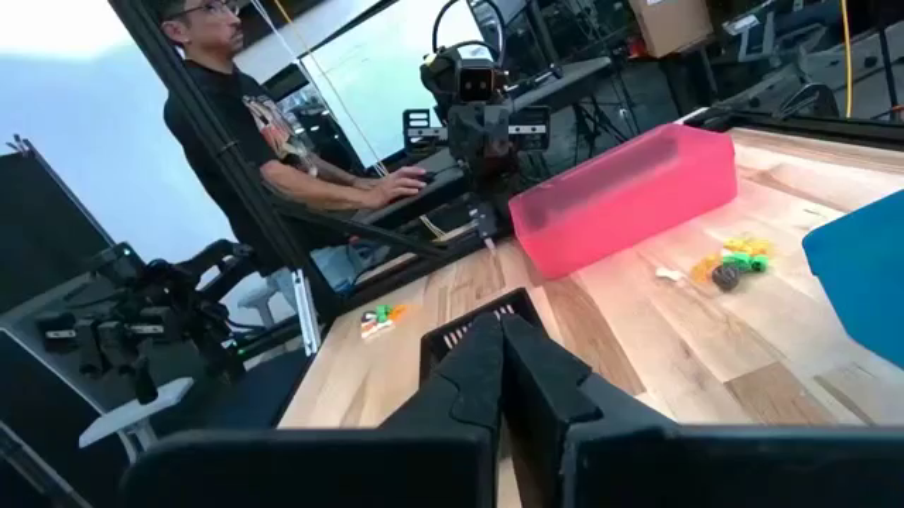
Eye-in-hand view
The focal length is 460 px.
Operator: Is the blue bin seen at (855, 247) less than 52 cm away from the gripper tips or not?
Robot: yes
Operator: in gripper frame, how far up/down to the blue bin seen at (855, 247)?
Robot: 2.7 cm down
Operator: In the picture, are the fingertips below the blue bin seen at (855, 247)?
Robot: yes
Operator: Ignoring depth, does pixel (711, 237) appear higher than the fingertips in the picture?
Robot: yes
